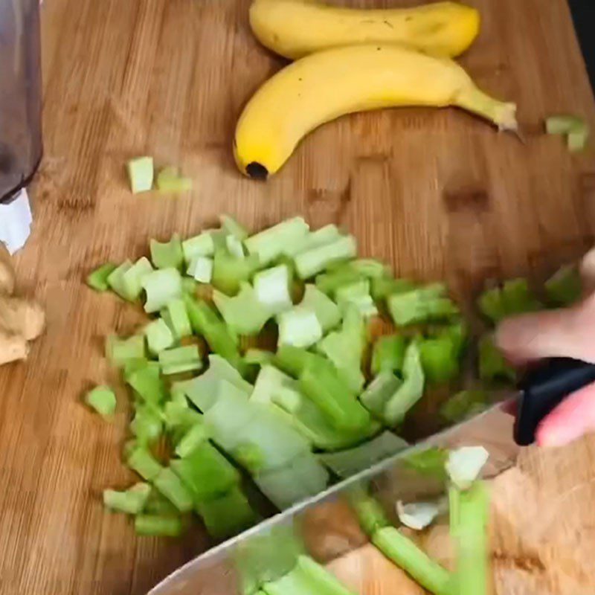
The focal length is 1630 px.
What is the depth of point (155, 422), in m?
0.912
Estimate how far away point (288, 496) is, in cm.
88.2
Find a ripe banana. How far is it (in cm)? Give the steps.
Position in the image: (347, 95)
Opposite edges: (238, 122), (512, 104)
Span in pixels = sqrt((512 - 238)^2 + (122 - 104)^2) = 275 px
Physical span ≈ 18.0 cm
Distance from the camera = focal length * physical span / span in pixels = 1630 * 18.0 / 275 = 106.7 cm
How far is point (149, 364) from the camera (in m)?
0.938
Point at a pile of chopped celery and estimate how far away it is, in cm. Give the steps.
Position in the image: (287, 383)
Opposite edges: (101, 413), (573, 279)
Span in pixels = sqrt((573 - 101)^2 + (413 - 279)^2) = 491 px
Physical span ≈ 28.2 cm
Distance from the camera = focal length * physical span / span in pixels = 1630 * 28.2 / 491 = 93.6 cm
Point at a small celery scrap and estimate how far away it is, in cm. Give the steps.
Position in the image: (140, 174)
Opposite edges: (139, 192), (141, 157)
Span in pixels = sqrt((141 - 139)^2 + (192 - 157)^2) = 35 px
Physical span ≈ 2.2 cm
Distance from the camera = focal length * physical span / span in pixels = 1630 * 2.2 / 35 = 102.5 cm
